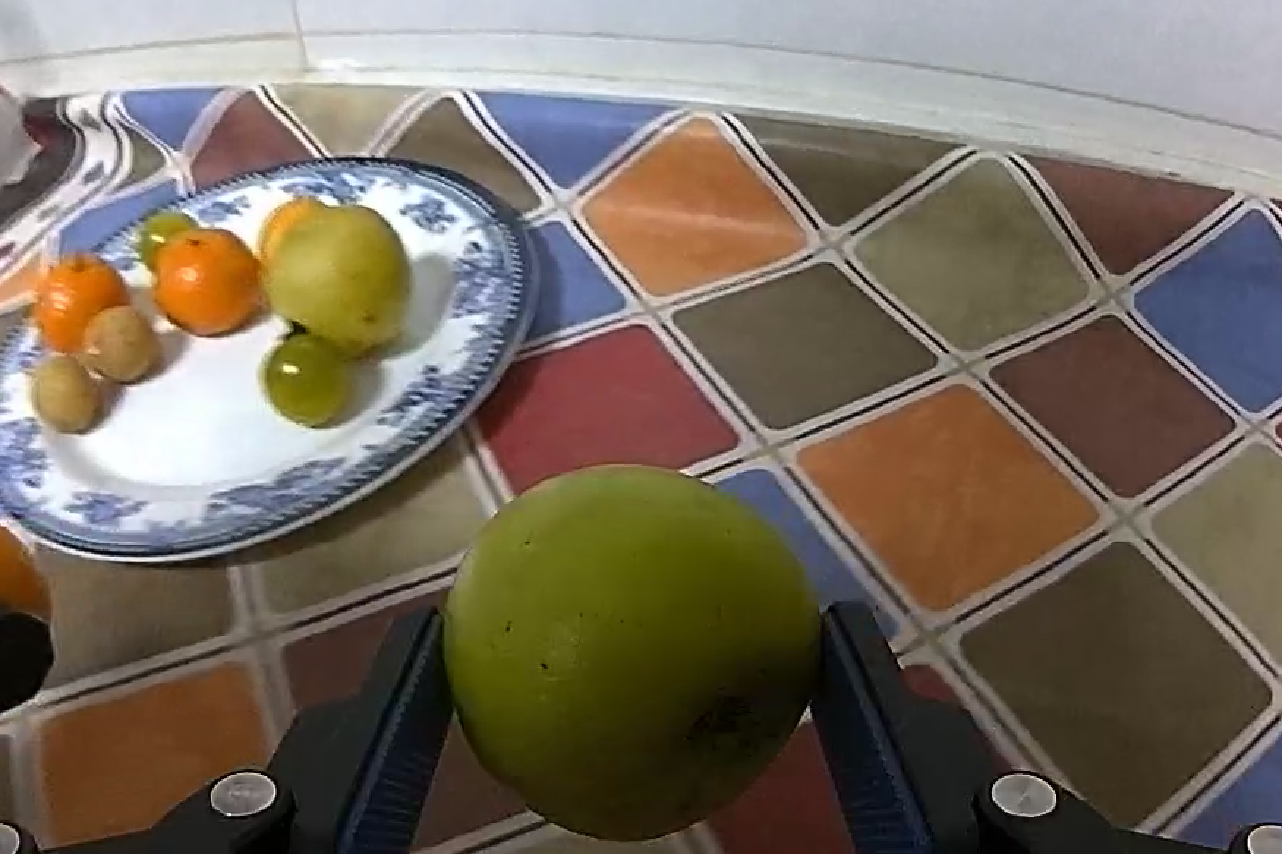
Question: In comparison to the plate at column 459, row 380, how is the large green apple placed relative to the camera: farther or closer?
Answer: Closer

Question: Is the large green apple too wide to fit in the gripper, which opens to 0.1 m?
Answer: No

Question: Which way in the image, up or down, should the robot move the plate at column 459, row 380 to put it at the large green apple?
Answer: Down

